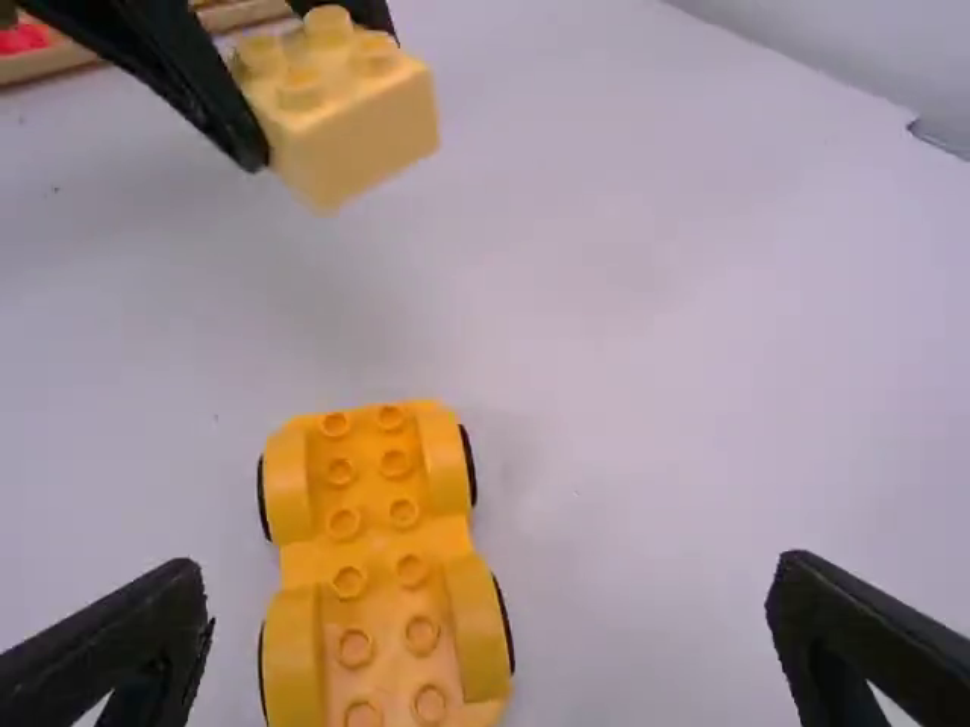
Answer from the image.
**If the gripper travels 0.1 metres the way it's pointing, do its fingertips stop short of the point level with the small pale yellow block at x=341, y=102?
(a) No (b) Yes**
a

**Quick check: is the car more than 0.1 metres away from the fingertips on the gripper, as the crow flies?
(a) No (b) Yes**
a

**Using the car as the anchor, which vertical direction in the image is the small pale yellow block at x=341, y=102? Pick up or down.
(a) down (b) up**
b

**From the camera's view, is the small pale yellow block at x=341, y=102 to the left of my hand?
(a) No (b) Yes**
b

